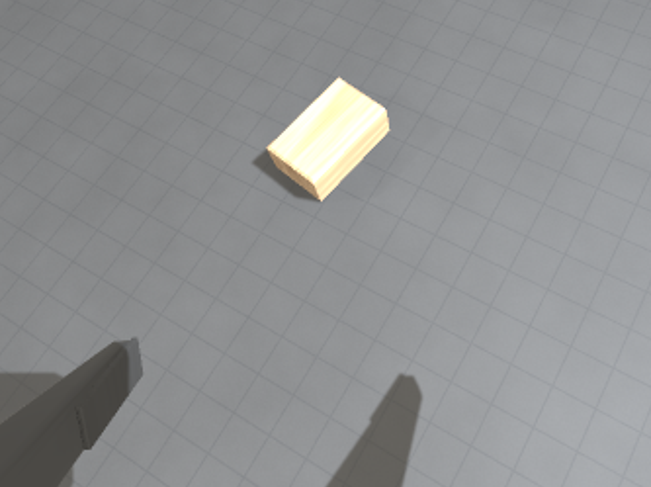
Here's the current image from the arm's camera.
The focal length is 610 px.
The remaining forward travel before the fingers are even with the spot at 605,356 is 7.9 cm.
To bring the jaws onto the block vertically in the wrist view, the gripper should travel 2.1 cm up.
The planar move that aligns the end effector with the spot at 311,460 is 2.9 cm to the left and 7.9 cm down.
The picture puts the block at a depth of 24.5 cm.
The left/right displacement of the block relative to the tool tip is 2.7 cm to the left.
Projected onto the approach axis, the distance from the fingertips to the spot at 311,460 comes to 6.2 cm.
